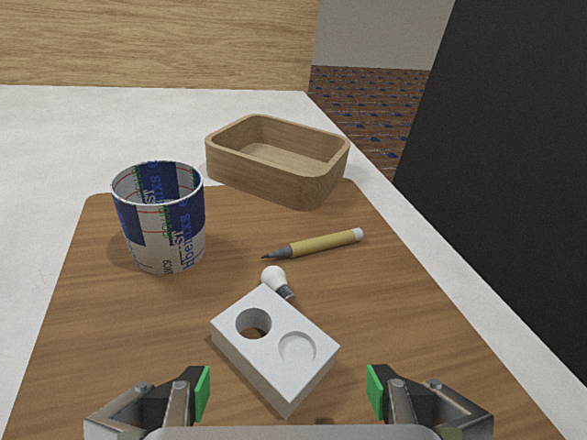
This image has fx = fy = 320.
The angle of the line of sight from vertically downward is 52°.
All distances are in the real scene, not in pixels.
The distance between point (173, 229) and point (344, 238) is 151 mm.
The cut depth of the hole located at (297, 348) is 5 mm.
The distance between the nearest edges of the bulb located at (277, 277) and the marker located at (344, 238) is 17 mm.
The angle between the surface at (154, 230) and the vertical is 1°.
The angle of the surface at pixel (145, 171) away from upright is 0°.
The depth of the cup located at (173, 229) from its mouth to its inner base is 63 mm.
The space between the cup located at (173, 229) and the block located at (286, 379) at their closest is 64 mm.
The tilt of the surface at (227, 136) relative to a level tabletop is 90°.
